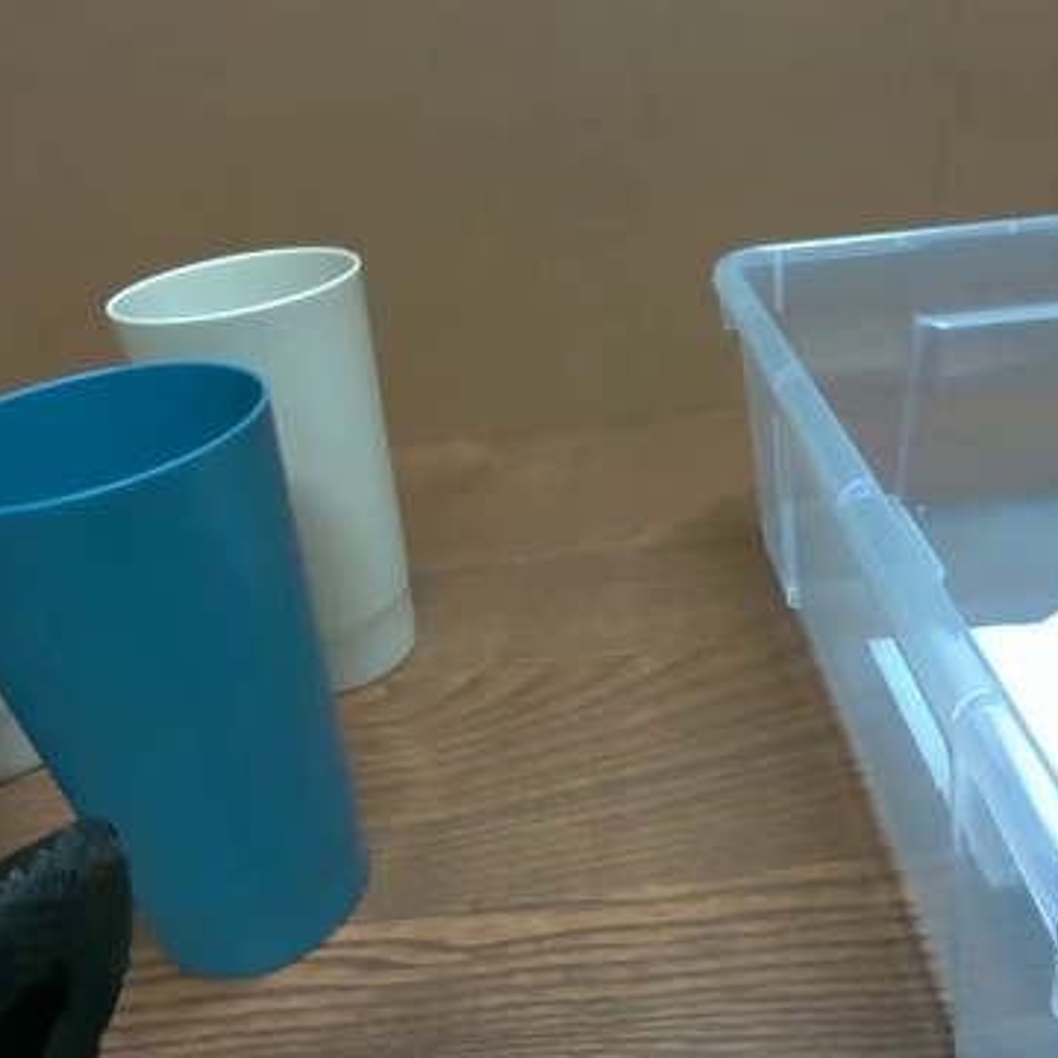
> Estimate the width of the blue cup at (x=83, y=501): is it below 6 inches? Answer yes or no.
Yes
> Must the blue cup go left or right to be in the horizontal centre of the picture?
right
